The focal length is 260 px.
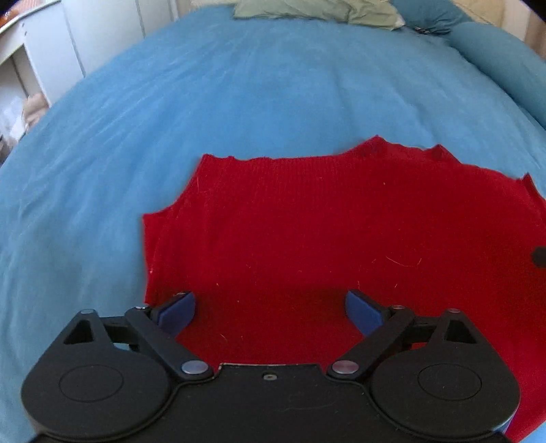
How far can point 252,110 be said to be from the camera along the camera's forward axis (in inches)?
9.70

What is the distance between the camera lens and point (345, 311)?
135mm

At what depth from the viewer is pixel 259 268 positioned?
148 mm

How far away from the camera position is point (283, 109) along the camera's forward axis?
0.803 ft

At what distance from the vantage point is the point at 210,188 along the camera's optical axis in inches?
7.18

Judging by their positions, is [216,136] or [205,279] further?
[216,136]

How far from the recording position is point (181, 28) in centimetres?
57.0

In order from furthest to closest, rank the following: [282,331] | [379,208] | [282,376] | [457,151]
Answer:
[457,151] > [379,208] > [282,331] > [282,376]

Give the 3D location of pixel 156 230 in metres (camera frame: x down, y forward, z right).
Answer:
(0.000, 0.164, -0.081)

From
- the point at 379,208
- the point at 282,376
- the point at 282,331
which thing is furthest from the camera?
the point at 379,208

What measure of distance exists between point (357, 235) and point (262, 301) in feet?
0.24

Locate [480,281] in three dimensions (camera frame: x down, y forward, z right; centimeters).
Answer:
(3.7, 13.3, 15.4)

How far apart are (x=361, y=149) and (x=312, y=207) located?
8.4 centimetres

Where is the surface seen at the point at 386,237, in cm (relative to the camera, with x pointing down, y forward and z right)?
(0.4, 15.7, 7.8)

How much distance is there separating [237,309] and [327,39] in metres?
0.59

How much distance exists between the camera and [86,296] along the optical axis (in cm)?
13.4

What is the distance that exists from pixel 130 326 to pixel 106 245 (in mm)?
110

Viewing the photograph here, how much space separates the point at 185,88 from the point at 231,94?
0.08m

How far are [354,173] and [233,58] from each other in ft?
1.09

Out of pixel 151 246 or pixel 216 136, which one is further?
pixel 216 136

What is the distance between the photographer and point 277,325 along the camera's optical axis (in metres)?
0.13

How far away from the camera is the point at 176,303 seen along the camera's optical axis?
109 mm
